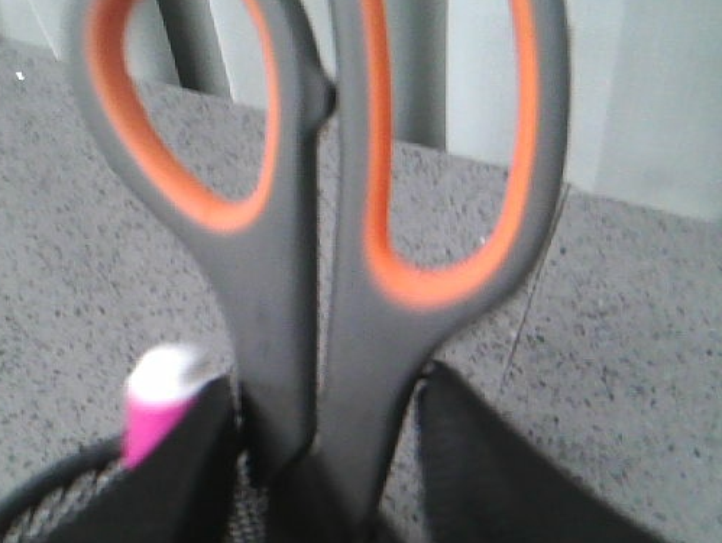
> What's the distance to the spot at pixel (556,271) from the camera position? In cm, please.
It's 28.8 centimeters away.
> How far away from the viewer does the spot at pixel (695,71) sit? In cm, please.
I'd say 26.7 centimeters.
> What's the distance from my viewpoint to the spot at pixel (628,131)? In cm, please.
Roughly 29.3 centimeters.
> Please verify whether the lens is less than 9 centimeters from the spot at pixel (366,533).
No
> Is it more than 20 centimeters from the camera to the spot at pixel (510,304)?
Yes
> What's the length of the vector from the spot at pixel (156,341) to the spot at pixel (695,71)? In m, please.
roughly 0.226 meters
